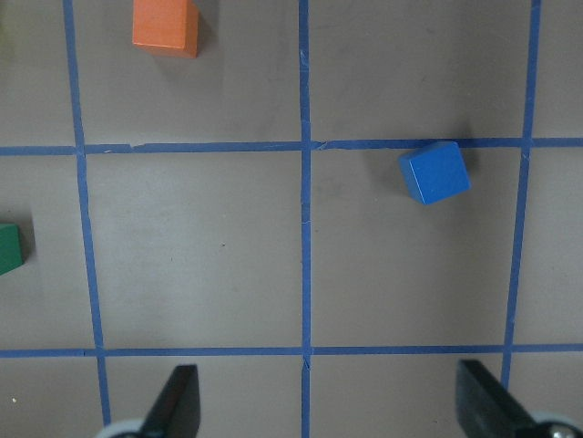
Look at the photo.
Turn this photo 90° to the right: does the green cube at pixel (11,255) end up below or above the blue block at pixel (434,169)?
=> above
To push the green cube at pixel (11,255) away from the blue block at pixel (434,169), should I put my hand on the left or right side of the green cube at pixel (11,255), as seen from the camera?
=> right
